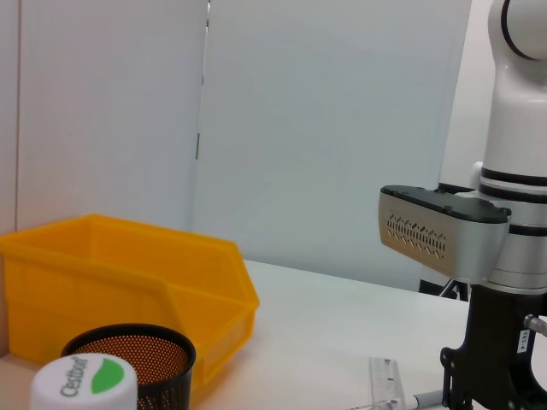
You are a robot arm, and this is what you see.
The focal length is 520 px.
In the real scene, the spot at (438, 78) and the spot at (185, 295) are separated by 0.50 m, point to point.
The spot at (432, 62) sits 0.78 m from the camera.
Measured point to point, the spot at (467, 102) and the spot at (502, 319) are 2.20 m apart.
Looking at the spot at (210, 264) and the spot at (467, 102), the one further back is the spot at (467, 102).
